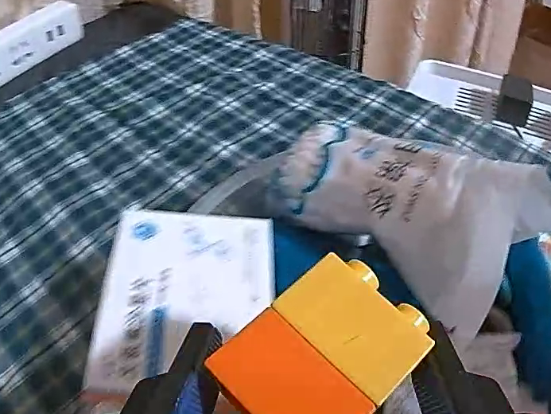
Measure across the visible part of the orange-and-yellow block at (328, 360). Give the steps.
True span ≈ 3.1 cm
Opposite edges: (273, 303), (375, 408)
Span in the image = √((375 − 273)² + (408 − 303)²) = 146 px
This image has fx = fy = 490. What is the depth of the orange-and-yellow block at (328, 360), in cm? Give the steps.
Depth = focal length × true span / span in the image = 490 × 3.1 / 146 = 10.4 cm
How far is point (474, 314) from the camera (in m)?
0.172
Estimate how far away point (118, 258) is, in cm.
17.5
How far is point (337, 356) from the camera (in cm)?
9.8
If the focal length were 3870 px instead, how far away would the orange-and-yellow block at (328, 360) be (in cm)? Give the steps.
Depth = focal length × true span / span in the image = 3870 × 3.1 / 146 = 82.2 cm
